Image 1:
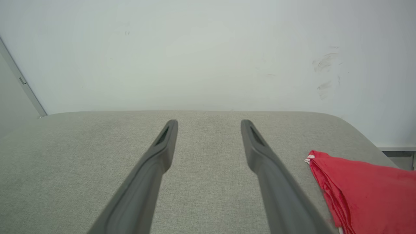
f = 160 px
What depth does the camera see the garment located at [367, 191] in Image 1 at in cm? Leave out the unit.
22.4
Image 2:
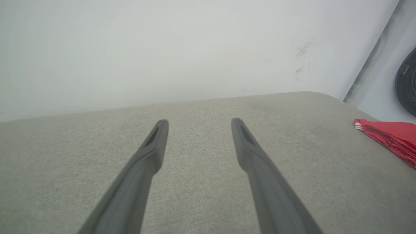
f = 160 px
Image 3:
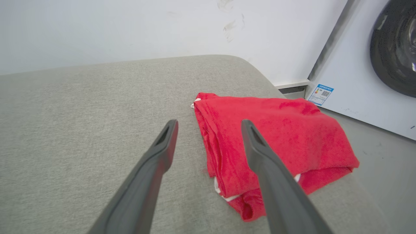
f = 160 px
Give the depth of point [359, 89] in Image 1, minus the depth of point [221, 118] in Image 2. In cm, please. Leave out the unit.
23.2
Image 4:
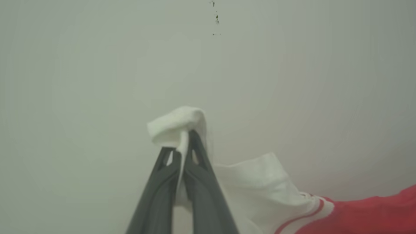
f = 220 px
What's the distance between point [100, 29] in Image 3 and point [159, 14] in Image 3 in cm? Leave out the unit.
18.7
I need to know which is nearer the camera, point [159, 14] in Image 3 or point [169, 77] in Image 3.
point [169, 77] in Image 3
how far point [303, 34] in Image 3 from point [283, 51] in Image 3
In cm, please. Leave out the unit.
10.7
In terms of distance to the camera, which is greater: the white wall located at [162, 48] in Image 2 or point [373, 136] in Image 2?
white wall located at [162, 48] in Image 2
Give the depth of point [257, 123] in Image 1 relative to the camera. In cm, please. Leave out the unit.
43.8
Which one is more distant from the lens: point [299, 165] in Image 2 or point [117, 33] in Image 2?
point [117, 33] in Image 2
